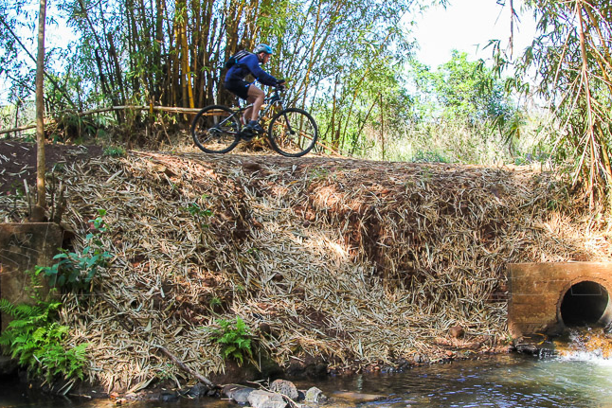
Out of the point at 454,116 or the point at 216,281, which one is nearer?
the point at 216,281

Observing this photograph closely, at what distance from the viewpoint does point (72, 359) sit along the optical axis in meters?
4.45

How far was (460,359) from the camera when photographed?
547 cm

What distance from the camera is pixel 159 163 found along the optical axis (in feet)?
20.1

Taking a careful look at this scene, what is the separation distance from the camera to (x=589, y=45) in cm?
605

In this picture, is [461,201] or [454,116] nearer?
[461,201]

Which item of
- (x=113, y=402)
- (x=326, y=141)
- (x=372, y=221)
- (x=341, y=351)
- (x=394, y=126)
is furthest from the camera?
(x=394, y=126)

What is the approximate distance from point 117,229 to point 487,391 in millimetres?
3057

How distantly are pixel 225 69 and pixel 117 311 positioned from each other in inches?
162

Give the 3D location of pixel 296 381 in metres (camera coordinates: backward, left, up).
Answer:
(-4.81, 0.07, -1.26)

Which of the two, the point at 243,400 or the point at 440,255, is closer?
the point at 243,400

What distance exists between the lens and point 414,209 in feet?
21.8

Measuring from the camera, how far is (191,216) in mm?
5688

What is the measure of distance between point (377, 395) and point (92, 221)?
2631 millimetres

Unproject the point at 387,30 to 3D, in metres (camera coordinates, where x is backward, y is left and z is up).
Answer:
(-9.26, -1.11, 2.34)

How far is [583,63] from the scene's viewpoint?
5987 mm

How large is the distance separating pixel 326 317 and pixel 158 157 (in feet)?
7.12

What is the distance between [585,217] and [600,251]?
1.60 feet

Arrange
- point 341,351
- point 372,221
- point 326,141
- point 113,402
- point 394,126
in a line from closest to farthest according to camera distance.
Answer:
point 113,402
point 341,351
point 372,221
point 326,141
point 394,126

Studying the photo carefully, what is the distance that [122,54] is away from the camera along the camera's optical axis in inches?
317

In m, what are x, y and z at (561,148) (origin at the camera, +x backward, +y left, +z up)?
(-6.97, -2.61, 0.57)

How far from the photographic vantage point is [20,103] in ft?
25.8

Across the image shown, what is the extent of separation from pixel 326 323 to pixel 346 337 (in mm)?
193
